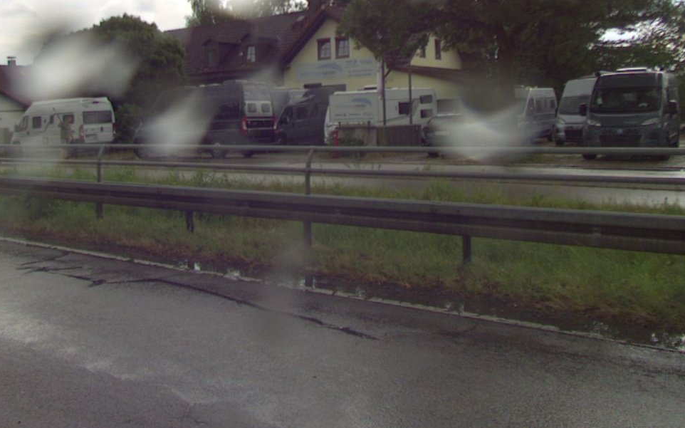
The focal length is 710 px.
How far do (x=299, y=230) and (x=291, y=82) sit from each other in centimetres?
3037

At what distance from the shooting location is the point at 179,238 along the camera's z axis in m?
9.32

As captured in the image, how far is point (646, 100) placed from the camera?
22.2 metres

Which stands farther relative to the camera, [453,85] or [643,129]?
[453,85]

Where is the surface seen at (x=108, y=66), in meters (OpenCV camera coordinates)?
(-11.55, -7.01, 33.47)

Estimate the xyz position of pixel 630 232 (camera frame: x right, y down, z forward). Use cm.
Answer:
(235, 12, 646)

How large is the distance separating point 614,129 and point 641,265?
13.5m

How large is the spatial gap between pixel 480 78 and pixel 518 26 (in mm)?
17673

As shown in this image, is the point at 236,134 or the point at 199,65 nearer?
the point at 236,134

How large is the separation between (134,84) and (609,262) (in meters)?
30.1

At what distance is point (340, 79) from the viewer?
37704 mm

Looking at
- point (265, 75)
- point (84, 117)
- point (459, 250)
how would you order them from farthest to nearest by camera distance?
point (265, 75), point (84, 117), point (459, 250)

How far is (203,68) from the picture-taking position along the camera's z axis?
142 ft

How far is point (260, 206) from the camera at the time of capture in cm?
858

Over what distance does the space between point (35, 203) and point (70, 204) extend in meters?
1.02

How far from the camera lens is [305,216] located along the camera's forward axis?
8183 millimetres

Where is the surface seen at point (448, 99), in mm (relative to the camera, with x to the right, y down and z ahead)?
(4980, -5360, 34942)

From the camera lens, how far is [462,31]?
24340 millimetres

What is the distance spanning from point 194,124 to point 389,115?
28.3 ft

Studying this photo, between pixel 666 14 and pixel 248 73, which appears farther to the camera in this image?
pixel 248 73

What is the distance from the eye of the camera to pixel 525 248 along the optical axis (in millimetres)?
8544

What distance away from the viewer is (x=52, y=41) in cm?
3577

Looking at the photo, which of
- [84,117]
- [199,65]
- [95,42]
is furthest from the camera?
[199,65]
